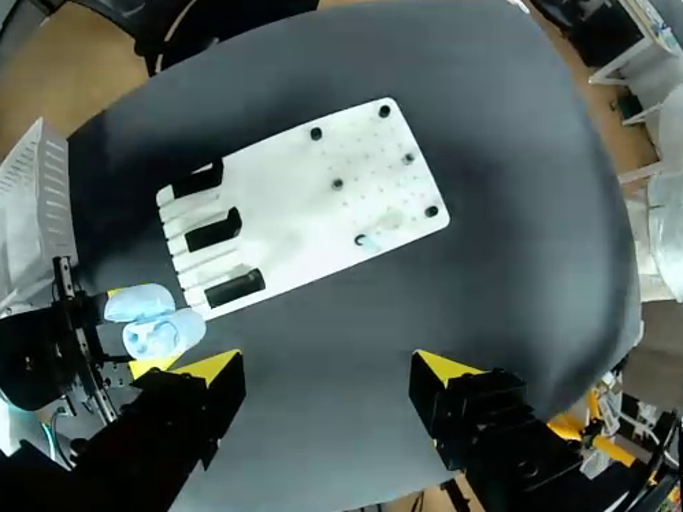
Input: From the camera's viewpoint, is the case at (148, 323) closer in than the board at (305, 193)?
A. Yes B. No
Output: A.
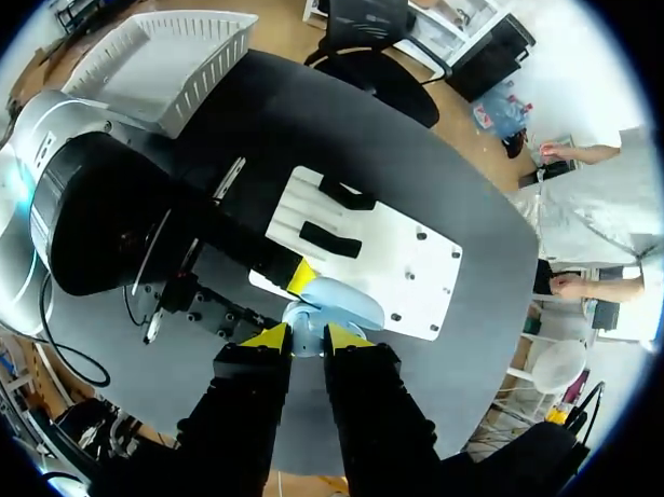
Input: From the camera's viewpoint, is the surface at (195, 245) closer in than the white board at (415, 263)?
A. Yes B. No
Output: A.
